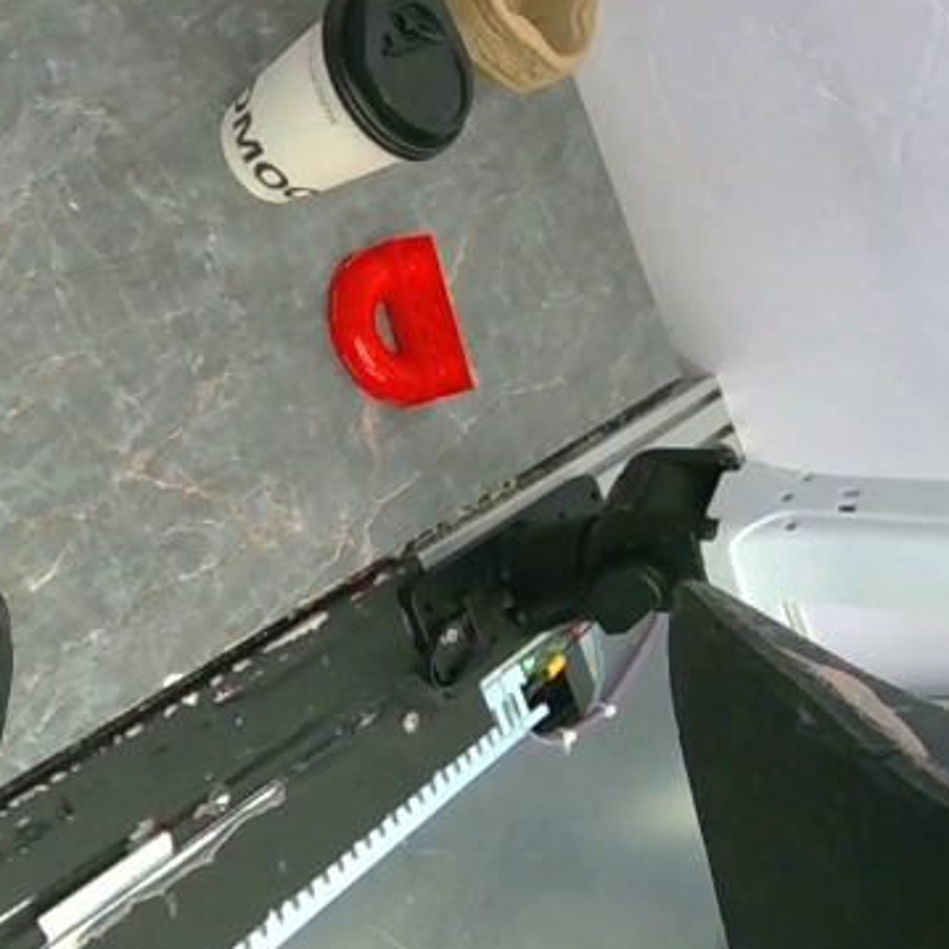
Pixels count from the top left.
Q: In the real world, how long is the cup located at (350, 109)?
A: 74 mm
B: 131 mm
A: B
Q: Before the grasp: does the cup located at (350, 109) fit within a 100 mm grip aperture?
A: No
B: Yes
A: B
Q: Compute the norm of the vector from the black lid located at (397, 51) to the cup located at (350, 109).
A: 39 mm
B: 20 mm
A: A
